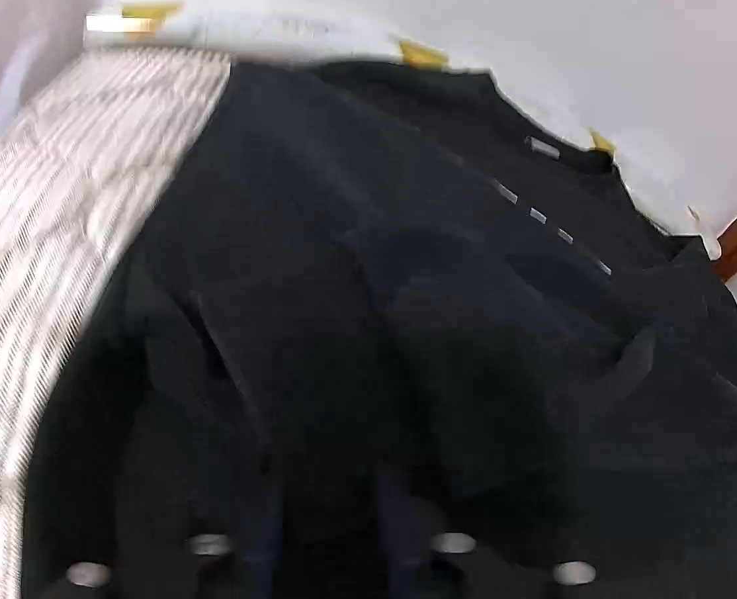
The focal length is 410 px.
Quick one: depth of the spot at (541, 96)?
The spot at (541, 96) sits 377 mm from the camera.
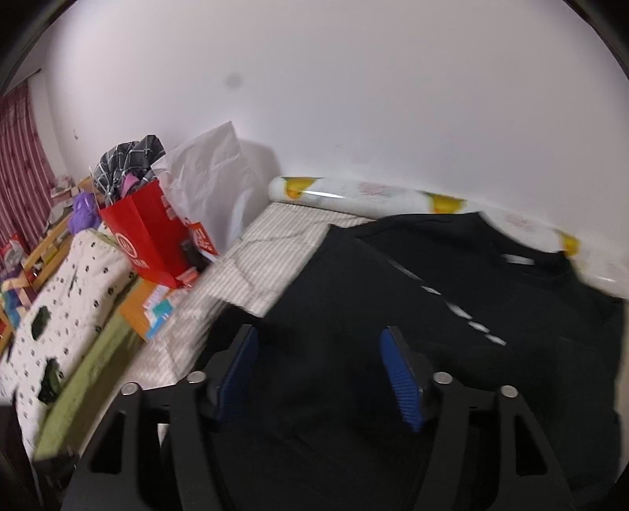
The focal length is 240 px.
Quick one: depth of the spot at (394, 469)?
The spot at (394, 469) sits 134 mm from the camera.
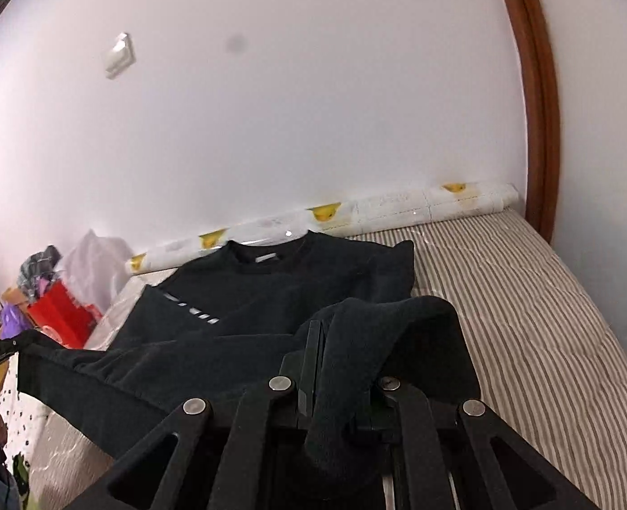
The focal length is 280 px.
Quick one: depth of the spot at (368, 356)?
The spot at (368, 356) sits 92 mm from the camera.
